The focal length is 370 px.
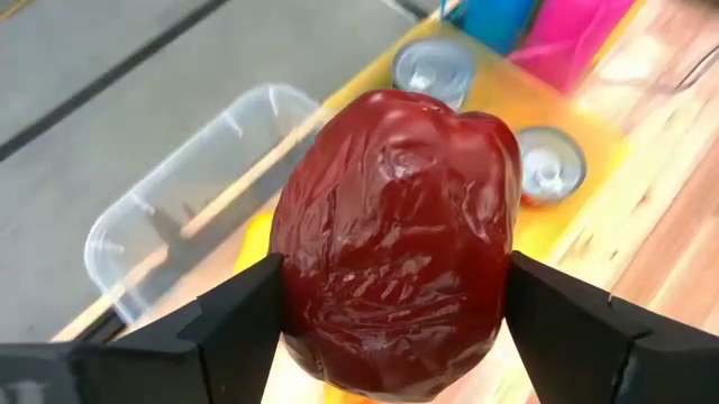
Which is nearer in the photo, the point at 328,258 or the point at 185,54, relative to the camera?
the point at 328,258

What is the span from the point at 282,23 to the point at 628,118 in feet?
5.408

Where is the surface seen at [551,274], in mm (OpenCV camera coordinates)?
(46, 17, 87)

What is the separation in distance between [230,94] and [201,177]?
1423 millimetres

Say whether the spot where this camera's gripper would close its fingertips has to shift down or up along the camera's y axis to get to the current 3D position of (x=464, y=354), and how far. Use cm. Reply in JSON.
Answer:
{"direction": "down", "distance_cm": 1.8}

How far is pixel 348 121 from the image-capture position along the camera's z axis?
9.4cm

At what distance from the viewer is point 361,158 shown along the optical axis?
8.7 cm

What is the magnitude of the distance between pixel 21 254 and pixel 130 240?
152.7cm

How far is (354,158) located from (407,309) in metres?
0.038

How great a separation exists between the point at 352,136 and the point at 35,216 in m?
1.804

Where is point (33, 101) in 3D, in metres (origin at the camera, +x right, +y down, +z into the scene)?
(-1.463, -0.464, 1.601)

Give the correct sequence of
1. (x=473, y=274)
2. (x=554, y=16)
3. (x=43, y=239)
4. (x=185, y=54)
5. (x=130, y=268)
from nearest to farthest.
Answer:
(x=473, y=274), (x=130, y=268), (x=554, y=16), (x=43, y=239), (x=185, y=54)

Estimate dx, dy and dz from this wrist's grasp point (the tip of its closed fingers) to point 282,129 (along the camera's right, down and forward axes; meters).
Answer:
(-0.075, -0.082, 0.190)

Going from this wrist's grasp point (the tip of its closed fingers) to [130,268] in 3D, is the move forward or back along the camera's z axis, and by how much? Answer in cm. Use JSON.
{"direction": "forward", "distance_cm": 15.1}

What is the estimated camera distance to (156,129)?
151.4cm

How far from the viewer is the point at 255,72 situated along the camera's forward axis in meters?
1.606

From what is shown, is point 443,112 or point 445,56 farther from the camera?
point 445,56

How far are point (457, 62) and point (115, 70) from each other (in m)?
1.839

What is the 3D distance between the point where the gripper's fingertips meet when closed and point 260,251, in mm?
254

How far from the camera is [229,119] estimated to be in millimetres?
272

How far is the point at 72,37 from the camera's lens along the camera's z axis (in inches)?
68.65

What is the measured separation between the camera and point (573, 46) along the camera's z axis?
34.9 centimetres

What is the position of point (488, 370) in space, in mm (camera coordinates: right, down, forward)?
(117, 153, 334)

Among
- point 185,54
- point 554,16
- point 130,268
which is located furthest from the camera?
point 185,54

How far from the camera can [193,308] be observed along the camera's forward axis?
0.069m

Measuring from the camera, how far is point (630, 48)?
1.546 feet

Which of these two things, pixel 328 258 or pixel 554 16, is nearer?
pixel 328 258
